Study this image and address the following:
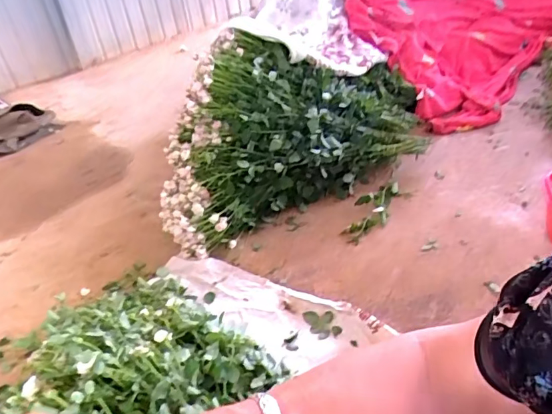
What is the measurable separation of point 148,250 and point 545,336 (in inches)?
43.64

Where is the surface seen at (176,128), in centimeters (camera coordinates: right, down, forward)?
(-28.9, -22.8, 134.1)

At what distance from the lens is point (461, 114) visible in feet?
5.266

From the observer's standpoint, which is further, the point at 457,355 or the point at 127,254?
the point at 127,254

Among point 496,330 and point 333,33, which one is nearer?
point 496,330

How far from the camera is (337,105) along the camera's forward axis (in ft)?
4.430

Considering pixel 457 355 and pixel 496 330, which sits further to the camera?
pixel 457 355

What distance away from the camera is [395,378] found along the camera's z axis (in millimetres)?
334

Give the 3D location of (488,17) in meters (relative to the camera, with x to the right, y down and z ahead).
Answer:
(0.850, -0.758, 1.872)

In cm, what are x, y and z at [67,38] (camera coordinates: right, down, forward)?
(-115.8, -93.7, 257.1)

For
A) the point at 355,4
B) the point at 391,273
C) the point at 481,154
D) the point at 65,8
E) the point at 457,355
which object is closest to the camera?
the point at 457,355

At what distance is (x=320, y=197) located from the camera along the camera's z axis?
1.333 meters

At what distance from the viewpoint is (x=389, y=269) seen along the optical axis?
1065 mm

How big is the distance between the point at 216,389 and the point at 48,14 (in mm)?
2446

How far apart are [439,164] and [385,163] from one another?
0.169 m

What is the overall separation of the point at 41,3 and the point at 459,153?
87.99 inches

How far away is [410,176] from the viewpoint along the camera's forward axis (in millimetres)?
1356

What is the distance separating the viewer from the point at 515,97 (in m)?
1.683

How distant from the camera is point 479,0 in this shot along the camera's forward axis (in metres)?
1.797

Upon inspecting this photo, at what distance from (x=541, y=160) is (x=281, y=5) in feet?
3.135

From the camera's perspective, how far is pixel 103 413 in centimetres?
66.0

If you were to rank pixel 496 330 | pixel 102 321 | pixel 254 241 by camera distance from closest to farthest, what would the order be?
pixel 496 330 < pixel 102 321 < pixel 254 241

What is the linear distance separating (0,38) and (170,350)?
2.290 meters
